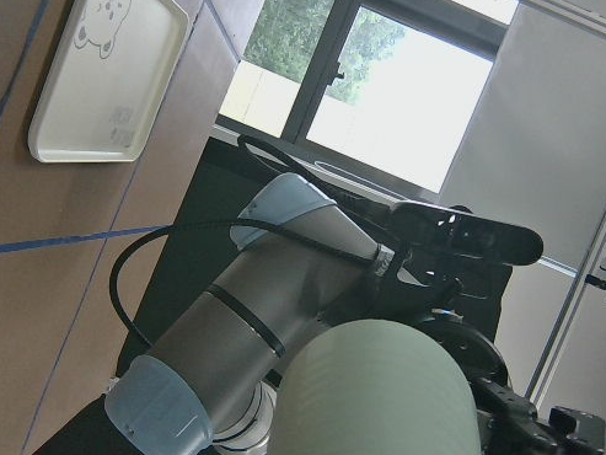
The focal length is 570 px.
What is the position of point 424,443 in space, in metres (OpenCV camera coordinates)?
(0.032, 0.056, 0.149)

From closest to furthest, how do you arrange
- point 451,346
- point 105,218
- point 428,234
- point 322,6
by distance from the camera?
point 451,346 < point 428,234 < point 105,218 < point 322,6

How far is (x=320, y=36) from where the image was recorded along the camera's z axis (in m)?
2.640

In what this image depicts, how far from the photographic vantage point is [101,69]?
25.26 inches

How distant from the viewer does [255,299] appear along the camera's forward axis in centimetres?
40.0

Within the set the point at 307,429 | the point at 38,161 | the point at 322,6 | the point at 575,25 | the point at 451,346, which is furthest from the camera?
the point at 322,6

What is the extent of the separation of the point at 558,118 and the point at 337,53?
3.335 feet

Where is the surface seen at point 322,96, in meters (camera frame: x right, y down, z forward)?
(0.092, -0.608, 2.652)

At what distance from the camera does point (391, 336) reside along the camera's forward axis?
0.184 metres

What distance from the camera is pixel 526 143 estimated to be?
2.385 meters

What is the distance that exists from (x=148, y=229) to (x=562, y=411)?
957 millimetres

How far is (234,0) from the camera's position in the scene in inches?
41.19

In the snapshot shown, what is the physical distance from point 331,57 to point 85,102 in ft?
7.006

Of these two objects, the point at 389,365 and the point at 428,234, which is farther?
the point at 428,234

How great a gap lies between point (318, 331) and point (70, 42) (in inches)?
14.11

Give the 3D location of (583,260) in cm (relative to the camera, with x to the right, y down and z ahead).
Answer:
(63.7, 7.4, 127.7)

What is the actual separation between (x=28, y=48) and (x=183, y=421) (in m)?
0.344

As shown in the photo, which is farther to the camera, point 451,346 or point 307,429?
point 451,346

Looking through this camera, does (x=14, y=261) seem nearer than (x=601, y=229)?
Yes

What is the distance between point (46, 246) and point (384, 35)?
2.229m

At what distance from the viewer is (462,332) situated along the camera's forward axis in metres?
0.318

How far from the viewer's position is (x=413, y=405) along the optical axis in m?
0.157

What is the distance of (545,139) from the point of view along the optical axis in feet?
7.796
